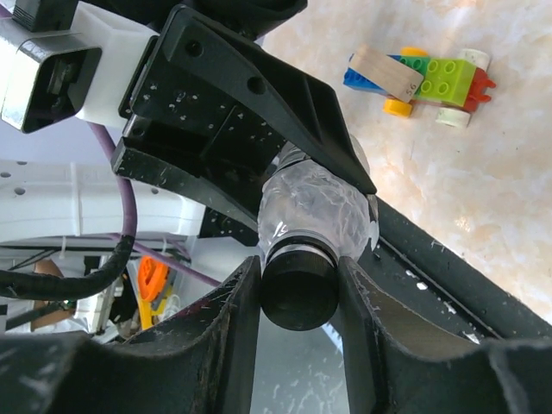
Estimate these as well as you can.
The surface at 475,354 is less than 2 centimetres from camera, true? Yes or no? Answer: No.
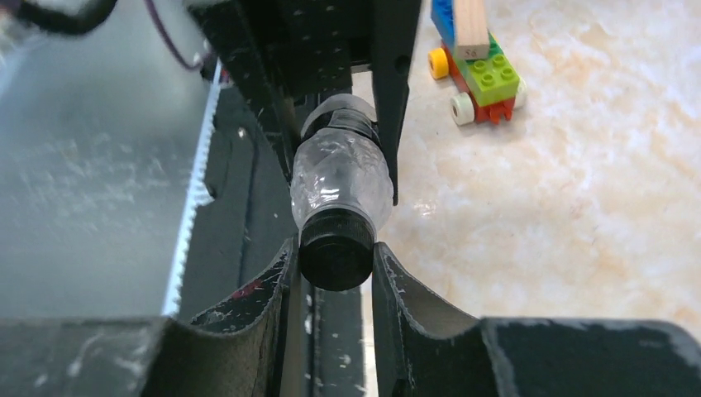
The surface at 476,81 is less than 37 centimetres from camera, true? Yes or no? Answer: Yes.
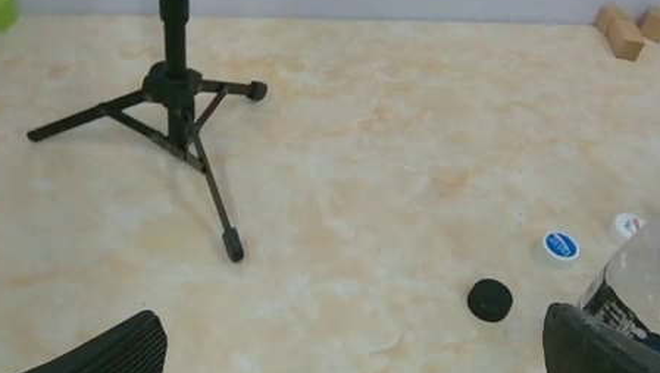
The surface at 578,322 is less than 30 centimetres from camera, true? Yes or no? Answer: Yes.
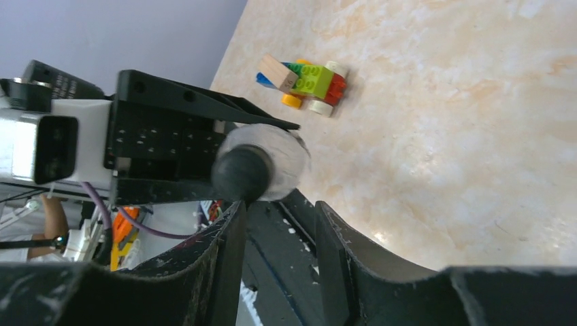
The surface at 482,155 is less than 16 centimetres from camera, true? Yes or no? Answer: No.
